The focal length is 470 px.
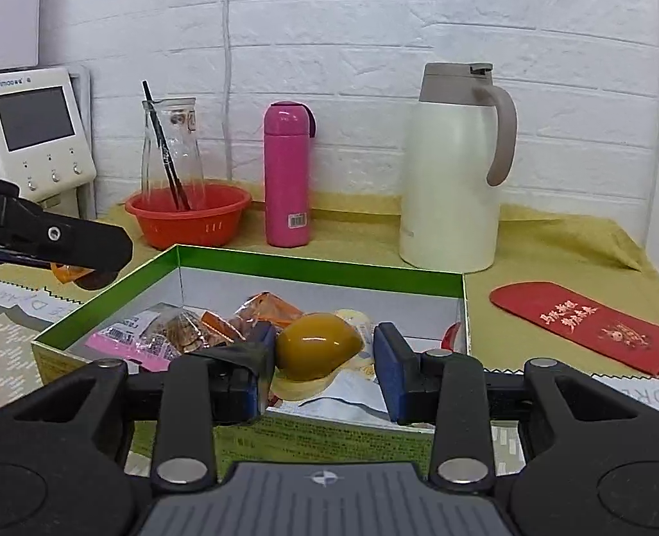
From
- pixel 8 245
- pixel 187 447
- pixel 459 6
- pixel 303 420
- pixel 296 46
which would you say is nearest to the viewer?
pixel 187 447

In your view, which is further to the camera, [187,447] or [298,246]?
[298,246]

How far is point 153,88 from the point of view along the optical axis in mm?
757

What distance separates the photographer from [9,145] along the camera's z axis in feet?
2.060

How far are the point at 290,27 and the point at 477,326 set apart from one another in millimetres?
513

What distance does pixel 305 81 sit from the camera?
0.691 m

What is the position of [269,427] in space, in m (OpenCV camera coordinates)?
(-0.032, 0.086, 0.246)

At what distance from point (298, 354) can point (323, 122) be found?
0.626 meters

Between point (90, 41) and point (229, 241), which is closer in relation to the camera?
point (229, 241)

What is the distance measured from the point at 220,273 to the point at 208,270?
0.013 metres

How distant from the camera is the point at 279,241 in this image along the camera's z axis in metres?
0.691

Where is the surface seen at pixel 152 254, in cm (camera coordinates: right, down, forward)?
(-25.1, -1.6, 64.9)

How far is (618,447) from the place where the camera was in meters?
0.058

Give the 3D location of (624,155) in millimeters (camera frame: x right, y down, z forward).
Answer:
(442, -156, 602)

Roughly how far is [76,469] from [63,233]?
120mm

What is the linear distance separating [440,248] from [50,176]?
644mm

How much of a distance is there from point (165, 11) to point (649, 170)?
0.832m

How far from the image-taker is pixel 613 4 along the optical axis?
52.6 centimetres

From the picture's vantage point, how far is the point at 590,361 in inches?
15.46

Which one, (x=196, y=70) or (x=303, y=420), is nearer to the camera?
(x=303, y=420)

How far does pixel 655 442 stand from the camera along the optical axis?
57mm

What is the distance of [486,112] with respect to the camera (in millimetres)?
542

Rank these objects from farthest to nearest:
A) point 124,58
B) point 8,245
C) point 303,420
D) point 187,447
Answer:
point 124,58 → point 303,420 → point 8,245 → point 187,447
